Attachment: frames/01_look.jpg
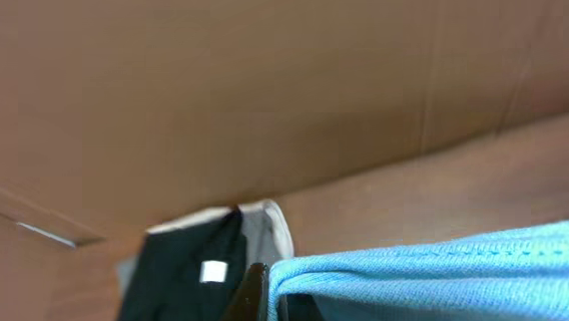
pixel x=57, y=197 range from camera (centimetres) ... 54.1
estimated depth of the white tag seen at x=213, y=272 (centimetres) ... 41.9
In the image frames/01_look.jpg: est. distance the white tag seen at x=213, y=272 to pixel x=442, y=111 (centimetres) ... 41.7
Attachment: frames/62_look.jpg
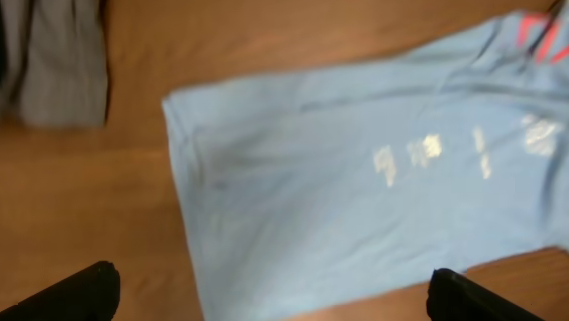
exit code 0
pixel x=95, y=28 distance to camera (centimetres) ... 34.3
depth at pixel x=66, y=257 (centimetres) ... 40.0
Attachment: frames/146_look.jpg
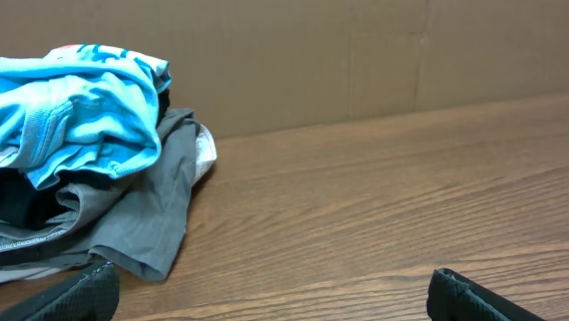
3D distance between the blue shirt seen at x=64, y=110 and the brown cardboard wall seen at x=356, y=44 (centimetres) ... 48.1
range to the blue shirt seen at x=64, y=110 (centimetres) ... 26.4
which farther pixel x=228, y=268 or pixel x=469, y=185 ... pixel x=469, y=185
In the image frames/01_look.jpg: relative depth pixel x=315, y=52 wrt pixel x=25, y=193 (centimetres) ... -13.4
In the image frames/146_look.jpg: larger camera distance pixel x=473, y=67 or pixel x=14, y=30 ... pixel x=473, y=67
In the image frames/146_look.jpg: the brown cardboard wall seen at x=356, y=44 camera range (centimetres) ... 59.1
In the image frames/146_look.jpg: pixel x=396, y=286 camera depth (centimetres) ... 29.7
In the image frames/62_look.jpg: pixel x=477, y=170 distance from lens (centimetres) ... 41.5
